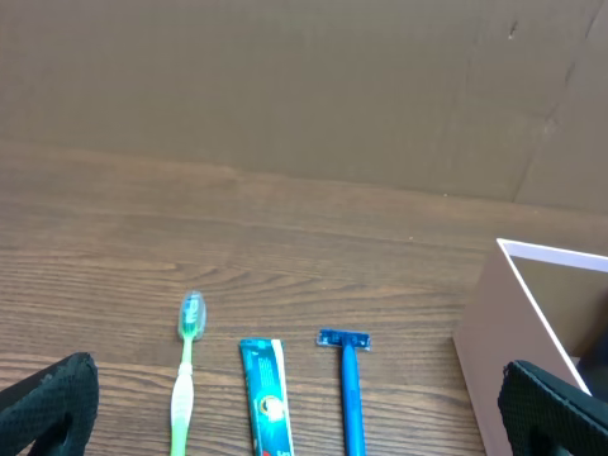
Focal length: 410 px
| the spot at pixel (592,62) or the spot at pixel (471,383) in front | the spot at pixel (471,383) |
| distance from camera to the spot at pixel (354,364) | 0.298 meters |
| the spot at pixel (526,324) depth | 0.249 meters |
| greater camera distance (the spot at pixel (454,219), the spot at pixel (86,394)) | the spot at pixel (454,219) |
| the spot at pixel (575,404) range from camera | 0.072 meters |
